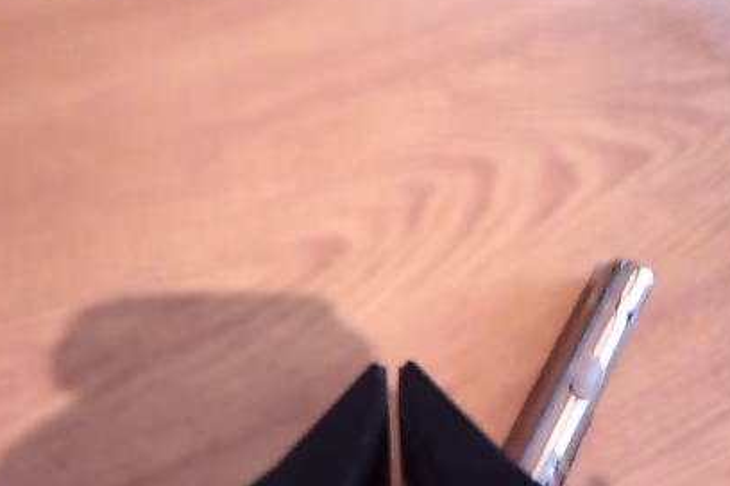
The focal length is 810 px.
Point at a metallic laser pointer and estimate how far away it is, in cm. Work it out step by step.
Position in the image: (550, 429)
Opposite edges: (549, 357), (605, 382)
Apparent span = √((605 − 549)² + (382 − 357)²) = 61 px
Actual span ≈ 1.8 cm
Distance from the camera = focal length × actual span ÷ apparent span = 810 × 1.8 ÷ 61 = 23.9 cm
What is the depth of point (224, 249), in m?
0.273
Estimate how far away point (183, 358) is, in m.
0.255
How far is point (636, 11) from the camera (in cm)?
33.6
